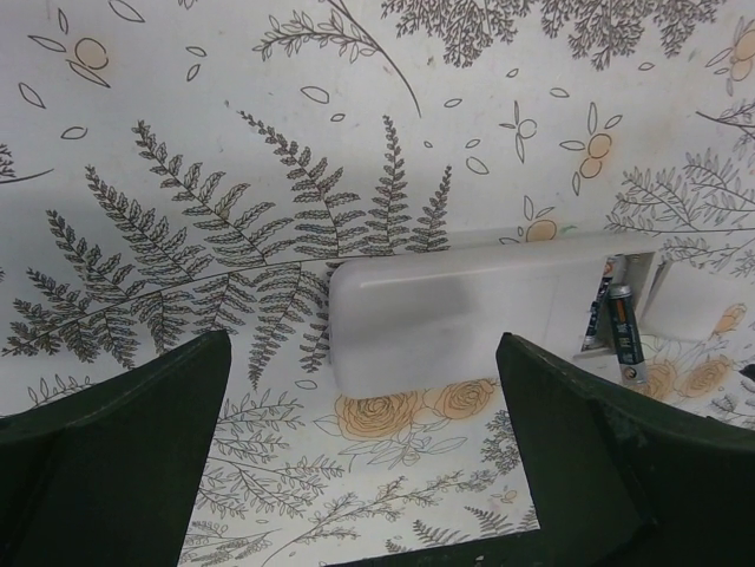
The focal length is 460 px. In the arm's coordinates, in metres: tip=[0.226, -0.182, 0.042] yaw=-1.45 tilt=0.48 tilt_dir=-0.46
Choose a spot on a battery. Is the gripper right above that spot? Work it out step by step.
Battery: at (625, 331)
Where the gripper would land: (357, 329)
Gap right in the image ≈ 0.114 m
Gap up in the image ≈ -0.019 m
Image right, in the arm's axes = (cos(yaw), sin(yaw)) = (cos(-1.45), sin(-1.45)) = (0.121, -0.993)
Image up, in the arm's axes = (-sin(yaw), cos(yaw)) = (0.993, 0.121)
Move = gap right · image right + gap up · image up = 0.114 · (0.121, -0.993) + (-0.019) · (0.993, 0.121) = (-0.005, -0.116) m
Goal = tip + move = (0.226, -0.182) + (-0.005, -0.116) = (0.221, -0.298) m
Distance to move = √((-0.005)² + (-0.116)²) = 0.116 m
Lined up (within 0.02 m)? 0.116 ≥ 0.02, so no
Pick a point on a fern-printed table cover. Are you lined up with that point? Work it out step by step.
Fern-printed table cover: at (205, 152)
Where the gripper would land: (357, 329)
Gap right in the image ≈ -0.042 m
Gap up in the image ≈ 0.056 m
Image right, in the arm's axes = (cos(yaw), sin(yaw)) = (cos(-1.45), sin(-1.45)) = (0.121, -0.993)
Image up, in the arm's axes = (-sin(yaw), cos(yaw)) = (0.993, 0.121)
Move = gap right · image right + gap up · image up = -0.042 · (0.121, -0.993) + 0.056 · (0.993, 0.121) = (0.051, 0.048) m
Goal = tip + move = (0.226, -0.182) + (0.051, 0.048) = (0.277, -0.134) m
Distance to move = √(0.051² + 0.048²) = 0.070 m
Lined up (within 0.02 m)? 0.070 ≥ 0.02, so no
